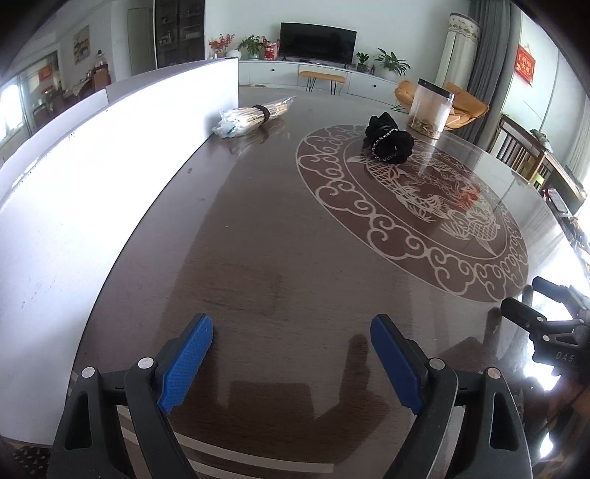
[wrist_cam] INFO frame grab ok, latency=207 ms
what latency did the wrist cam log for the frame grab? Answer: 207 ms
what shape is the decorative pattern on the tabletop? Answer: It's round, with a scrolled ring around the middle.
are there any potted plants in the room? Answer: Yes, there are green plants on the cabinet by the back wall.
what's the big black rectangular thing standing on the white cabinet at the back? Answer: a TV
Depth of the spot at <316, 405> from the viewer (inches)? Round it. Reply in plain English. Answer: Close to 4 inches.
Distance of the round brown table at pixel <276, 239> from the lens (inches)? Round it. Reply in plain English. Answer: Estimated at 6 inches.
